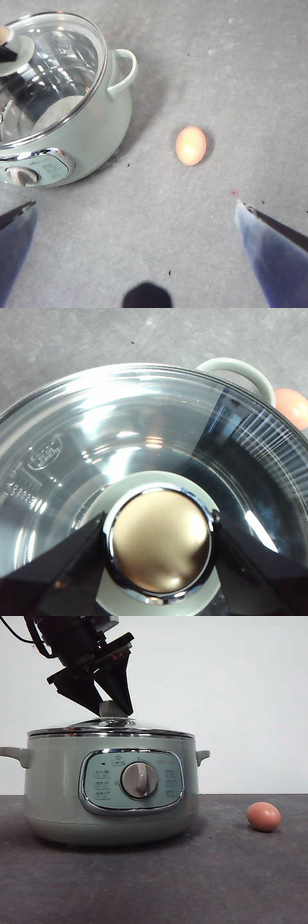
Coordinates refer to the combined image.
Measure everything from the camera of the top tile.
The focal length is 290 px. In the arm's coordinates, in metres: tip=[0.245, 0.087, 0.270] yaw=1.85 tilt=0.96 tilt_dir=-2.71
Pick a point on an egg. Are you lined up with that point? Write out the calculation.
Egg: pixel (190, 145)
Going straight down, the gripper lands at: (185, 288)
Offset right in the image ≈ 0.024 m
Offset up in the image ≈ 0.171 m
Image right, in the arm's axes = (cos(yaw), sin(yaw)) = (cos(1.85), sin(1.85)) = (-0.276, 0.961)
Image up, in the arm's axes = (-sin(yaw), cos(yaw)) = (-0.961, -0.276)
Move = offset right × image right + offset up × image up = 0.024 × (-0.276, 0.961) + 0.171 × (-0.961, -0.276) = (-0.171, -0.024) m
New position = tip + move = (0.245, 0.087) + (-0.171, -0.024) = (0.074, 0.063) m
Distance to move = √((-0.171)² + (-0.024)²) = 0.173 m
Lined up (within 0.02 m)? 0.173 ≥ 0.02, so no
